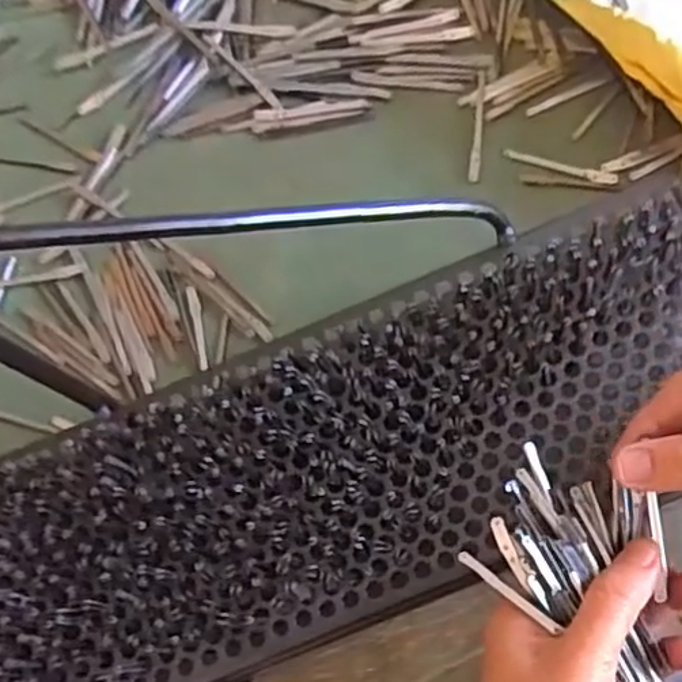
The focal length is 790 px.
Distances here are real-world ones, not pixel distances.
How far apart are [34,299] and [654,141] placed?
0.38 meters

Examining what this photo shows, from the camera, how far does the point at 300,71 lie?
0.54 metres

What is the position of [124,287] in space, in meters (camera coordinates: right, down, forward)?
(-0.123, -0.025, 0.521)

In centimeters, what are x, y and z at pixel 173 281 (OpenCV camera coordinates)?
(-9.4, -2.9, 51.2)

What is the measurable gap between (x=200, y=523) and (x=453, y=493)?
117mm

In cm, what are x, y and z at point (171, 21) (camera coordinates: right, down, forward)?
(-9.5, -18.7, 57.1)

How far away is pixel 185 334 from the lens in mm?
501

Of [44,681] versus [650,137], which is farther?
[650,137]

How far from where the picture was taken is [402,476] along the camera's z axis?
1.190 ft

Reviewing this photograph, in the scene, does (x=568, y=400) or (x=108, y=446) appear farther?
(x=108, y=446)

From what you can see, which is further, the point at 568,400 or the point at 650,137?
the point at 650,137

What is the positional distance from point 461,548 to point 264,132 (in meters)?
0.30

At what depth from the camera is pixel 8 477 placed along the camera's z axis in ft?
1.32

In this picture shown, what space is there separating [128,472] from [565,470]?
20.6 cm

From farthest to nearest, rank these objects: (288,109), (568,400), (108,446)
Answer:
(288,109) → (108,446) → (568,400)

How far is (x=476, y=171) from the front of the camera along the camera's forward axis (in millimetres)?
487

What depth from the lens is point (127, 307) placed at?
51.6 cm

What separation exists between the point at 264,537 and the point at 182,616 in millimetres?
52

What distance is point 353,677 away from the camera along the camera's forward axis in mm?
399

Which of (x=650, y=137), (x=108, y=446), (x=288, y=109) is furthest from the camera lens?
(x=288, y=109)

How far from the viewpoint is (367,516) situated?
361mm

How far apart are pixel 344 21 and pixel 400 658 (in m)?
0.38

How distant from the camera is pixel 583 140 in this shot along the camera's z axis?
477 mm
